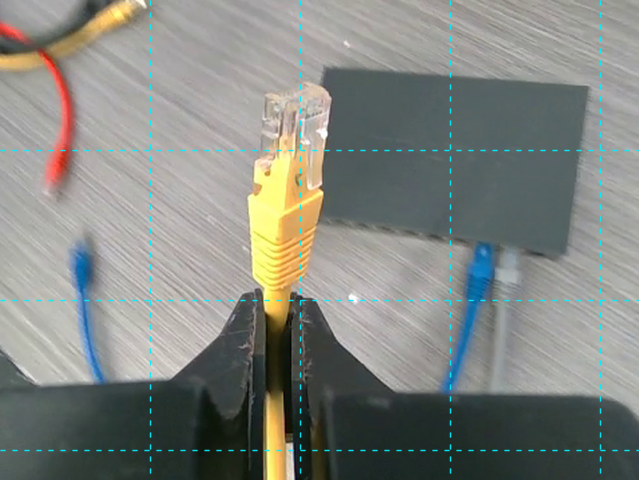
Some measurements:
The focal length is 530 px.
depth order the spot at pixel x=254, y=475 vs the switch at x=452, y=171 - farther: switch at x=452, y=171
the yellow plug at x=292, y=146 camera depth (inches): 3.6
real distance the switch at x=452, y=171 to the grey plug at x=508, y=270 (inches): 2.6
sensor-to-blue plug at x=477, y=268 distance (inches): 12.0
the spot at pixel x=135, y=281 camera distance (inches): 14.5
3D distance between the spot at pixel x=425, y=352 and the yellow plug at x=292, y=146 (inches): 9.9
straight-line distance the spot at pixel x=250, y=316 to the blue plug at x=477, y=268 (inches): 8.4
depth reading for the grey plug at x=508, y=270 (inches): 11.9
